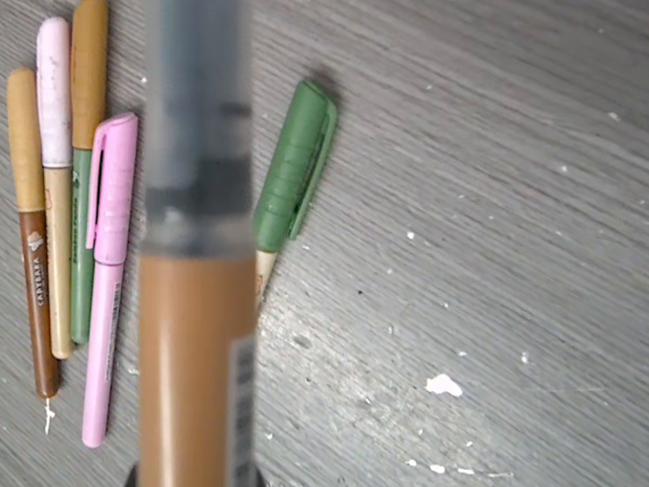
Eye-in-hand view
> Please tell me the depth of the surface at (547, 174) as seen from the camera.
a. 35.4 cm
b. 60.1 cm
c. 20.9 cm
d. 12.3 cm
c
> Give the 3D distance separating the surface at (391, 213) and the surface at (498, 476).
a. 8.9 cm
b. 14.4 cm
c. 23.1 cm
a
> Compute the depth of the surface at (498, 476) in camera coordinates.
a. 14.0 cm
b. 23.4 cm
b
